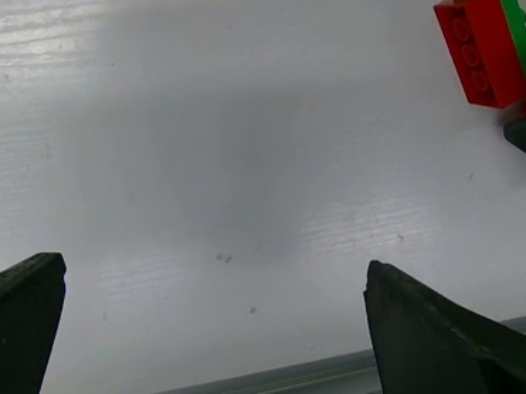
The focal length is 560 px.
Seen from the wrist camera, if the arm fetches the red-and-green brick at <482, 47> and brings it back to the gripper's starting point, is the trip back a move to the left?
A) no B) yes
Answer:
B) yes
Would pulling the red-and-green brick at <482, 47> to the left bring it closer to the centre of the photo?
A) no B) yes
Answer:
B) yes
